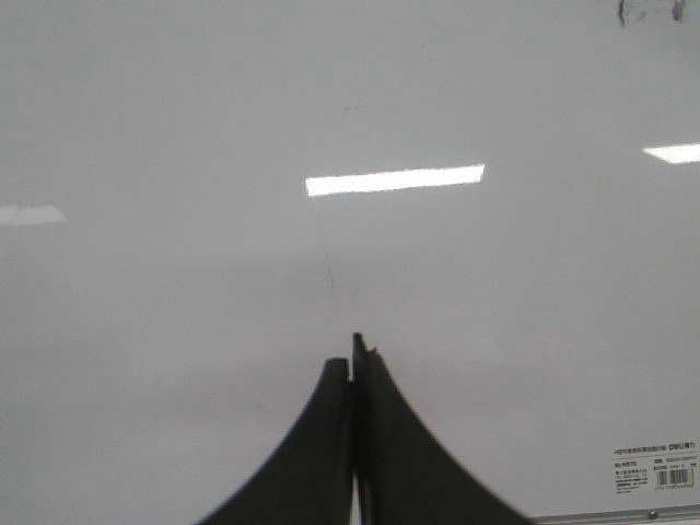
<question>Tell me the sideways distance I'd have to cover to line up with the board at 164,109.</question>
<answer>I'd say 11.3 cm left.</answer>
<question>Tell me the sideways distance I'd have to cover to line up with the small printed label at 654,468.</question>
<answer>I'd say 17.7 cm right.</answer>
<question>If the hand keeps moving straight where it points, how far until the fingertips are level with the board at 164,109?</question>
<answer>Something like 23.2 cm.</answer>
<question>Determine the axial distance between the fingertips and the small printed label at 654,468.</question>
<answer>Roughly 15.7 cm.</answer>
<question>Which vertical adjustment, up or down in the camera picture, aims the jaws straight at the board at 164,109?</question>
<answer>Up, as the camera sees it.</answer>
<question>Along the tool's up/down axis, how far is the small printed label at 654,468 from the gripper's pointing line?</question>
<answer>Moving 16.1 cm down aligns it.</answer>
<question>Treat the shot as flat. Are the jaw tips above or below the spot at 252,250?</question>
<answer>In the shot, the jaw tips are below the spot at 252,250.</answer>
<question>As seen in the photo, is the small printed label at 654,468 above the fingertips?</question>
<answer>No.</answer>
